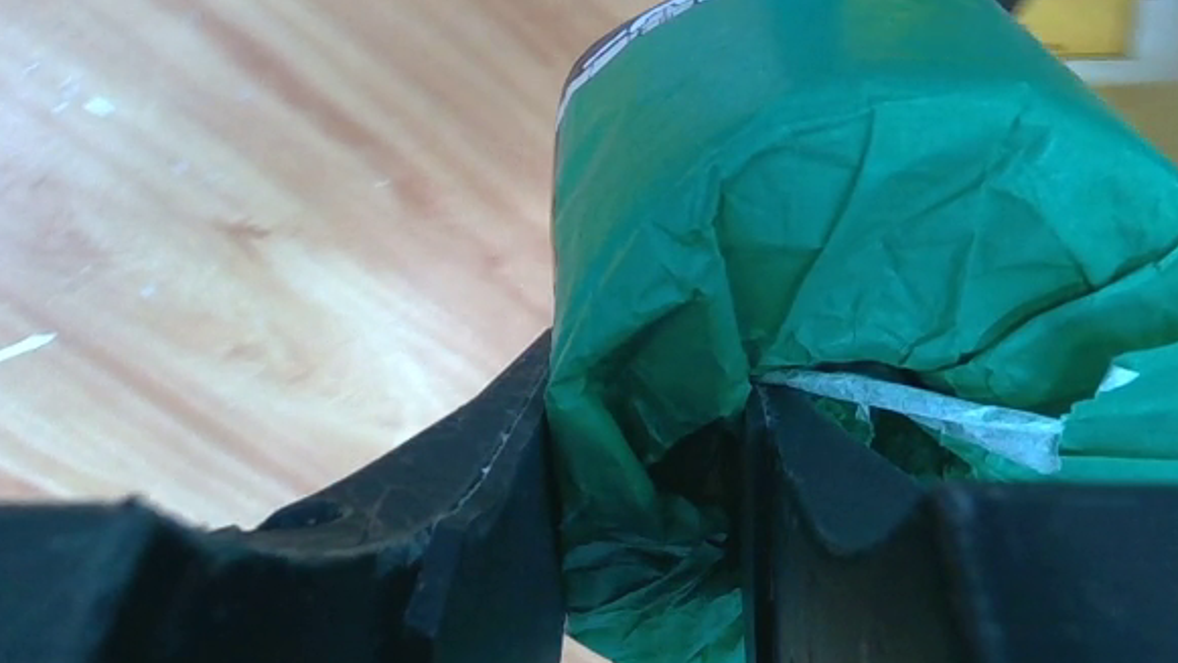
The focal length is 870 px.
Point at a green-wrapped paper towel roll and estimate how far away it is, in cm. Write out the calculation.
Position in the image: (864, 205)
Endpoints: (551, 420), (1154, 150)
Span in the image = sqrt((1154 - 551)**2 + (420 - 150)**2) = 661 px
True span ~ 7.9 cm
Distance = focal length * true span / span in the image = 870 * 7.9 / 661 = 10.4 cm
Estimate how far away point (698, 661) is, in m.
0.128
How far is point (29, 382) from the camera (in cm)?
35.8
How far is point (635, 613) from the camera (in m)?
0.120
